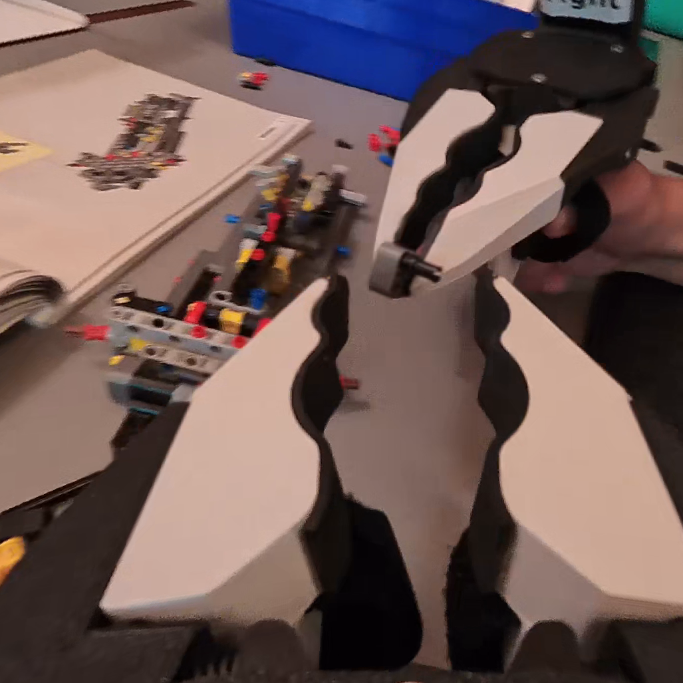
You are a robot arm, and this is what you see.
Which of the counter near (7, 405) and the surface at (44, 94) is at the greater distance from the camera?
The surface at (44, 94)

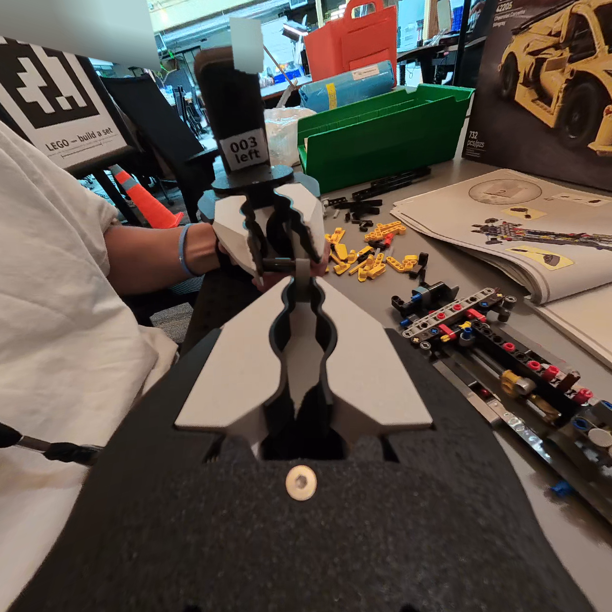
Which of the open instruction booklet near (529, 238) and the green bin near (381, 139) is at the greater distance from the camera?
The green bin

